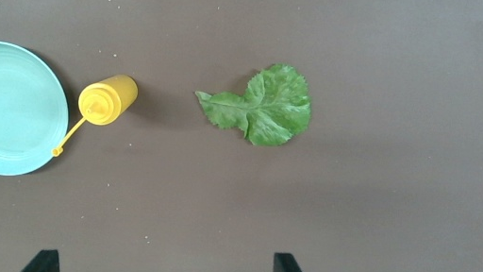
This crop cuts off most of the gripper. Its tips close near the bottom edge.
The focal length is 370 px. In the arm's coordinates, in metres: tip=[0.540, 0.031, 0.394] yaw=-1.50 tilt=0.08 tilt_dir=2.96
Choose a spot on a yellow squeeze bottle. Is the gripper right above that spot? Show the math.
Yellow squeeze bottle: pixel (107, 98)
Going straight down, the gripper lands at: (189, 116)
Offset right in the picture ~ -0.085 m
Offset up in the picture ~ 0.046 m
Picture right, in the arm's axes = (cos(yaw), sin(yaw)) = (cos(-1.50), sin(-1.50)) = (0.071, -0.997)
Picture up, in the arm's axes = (-sin(yaw), cos(yaw)) = (0.997, 0.071)
Move = offset right * picture right + offset up * picture up = -0.085 * (0.071, -0.997) + 0.046 * (0.997, 0.071) = (0.040, 0.088) m
Target = tip + move = (0.540, 0.031) + (0.040, 0.088) = (0.580, 0.119) m
Distance to move = sqrt(0.040**2 + 0.088**2) = 0.097 m
Lined up (within 0.02 m)? 0.097 >= 0.02, so no
